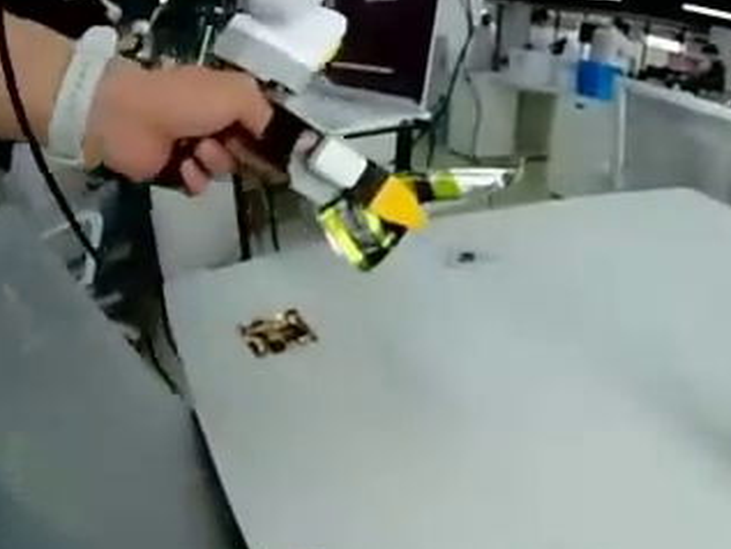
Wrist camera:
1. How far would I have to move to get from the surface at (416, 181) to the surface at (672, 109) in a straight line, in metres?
Approximately 1.061 m.
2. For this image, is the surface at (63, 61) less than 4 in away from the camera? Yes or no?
No
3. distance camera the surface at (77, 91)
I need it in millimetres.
202 mm.
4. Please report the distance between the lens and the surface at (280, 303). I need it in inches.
20.0 in, roughly.
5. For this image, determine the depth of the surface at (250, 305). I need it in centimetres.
50.6 cm or so.
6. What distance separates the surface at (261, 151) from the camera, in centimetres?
That's 28.5 cm.
